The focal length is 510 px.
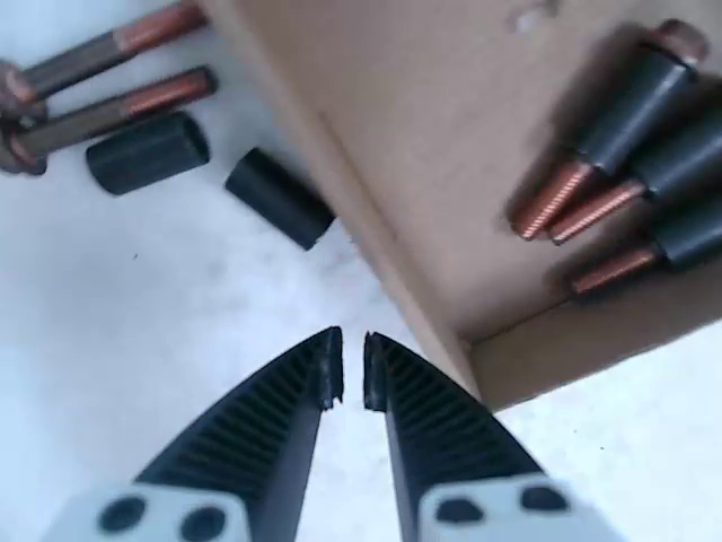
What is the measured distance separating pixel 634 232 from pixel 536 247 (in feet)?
0.113

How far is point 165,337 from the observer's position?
19.5cm

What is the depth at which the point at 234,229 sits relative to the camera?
182 mm

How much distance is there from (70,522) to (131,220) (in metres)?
0.129

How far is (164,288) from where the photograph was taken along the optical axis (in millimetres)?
188

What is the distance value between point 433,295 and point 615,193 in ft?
0.229

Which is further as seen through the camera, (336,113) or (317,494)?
(317,494)

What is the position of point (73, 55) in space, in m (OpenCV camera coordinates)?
(-0.093, -0.067, 0.159)

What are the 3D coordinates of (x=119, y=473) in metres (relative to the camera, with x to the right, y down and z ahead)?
(-0.106, 0.085, 0.215)

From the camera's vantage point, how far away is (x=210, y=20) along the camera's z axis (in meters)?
0.161

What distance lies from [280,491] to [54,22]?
0.528 ft

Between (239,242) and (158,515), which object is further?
(239,242)

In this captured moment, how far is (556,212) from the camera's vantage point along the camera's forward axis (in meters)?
0.174

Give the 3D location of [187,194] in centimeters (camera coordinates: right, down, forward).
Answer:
(-6.4, -2.7, 17.7)

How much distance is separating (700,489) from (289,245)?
206 millimetres

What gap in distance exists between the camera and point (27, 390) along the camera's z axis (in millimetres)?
201

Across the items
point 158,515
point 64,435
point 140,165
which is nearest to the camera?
point 158,515

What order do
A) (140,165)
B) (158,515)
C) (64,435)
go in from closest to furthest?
(158,515) → (140,165) → (64,435)

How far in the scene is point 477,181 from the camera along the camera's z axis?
177 mm

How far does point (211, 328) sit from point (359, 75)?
106 mm

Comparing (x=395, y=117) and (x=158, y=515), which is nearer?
(x=158, y=515)

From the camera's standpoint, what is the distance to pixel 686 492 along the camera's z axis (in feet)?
0.728

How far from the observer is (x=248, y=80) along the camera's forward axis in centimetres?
16.7
